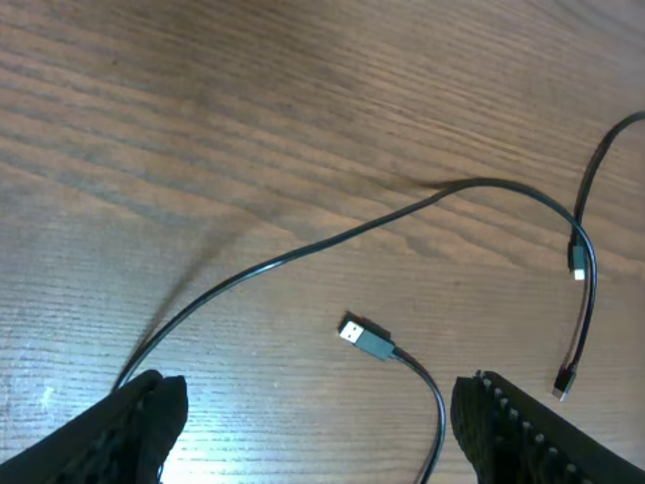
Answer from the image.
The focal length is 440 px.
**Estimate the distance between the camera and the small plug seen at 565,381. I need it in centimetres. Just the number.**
36.5

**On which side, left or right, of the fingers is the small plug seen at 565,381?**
right

